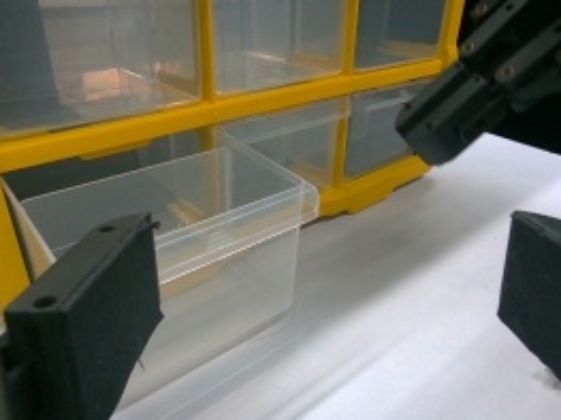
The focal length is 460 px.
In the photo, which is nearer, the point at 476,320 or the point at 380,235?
the point at 476,320

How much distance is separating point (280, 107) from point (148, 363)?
17.6cm

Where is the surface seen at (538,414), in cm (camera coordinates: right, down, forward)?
(13.5, 10.7, 23.8)

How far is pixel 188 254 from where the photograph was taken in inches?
7.36

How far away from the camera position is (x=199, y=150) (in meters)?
0.287

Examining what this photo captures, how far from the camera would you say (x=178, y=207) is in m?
0.267

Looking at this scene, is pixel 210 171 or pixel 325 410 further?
pixel 210 171

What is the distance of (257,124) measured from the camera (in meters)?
0.303

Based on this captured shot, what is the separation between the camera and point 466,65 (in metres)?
0.206

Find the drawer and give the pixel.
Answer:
(171, 227)

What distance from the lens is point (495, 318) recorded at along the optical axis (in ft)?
0.988

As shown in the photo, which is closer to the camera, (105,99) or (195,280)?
(195,280)

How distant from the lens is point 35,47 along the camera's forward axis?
220 millimetres

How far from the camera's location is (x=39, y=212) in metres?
0.217

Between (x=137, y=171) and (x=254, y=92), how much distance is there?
100 millimetres

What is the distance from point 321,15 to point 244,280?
19.4 cm

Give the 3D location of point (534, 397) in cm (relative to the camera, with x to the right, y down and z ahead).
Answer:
(13.8, 10.2, 24.8)

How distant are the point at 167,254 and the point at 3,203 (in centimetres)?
9.3
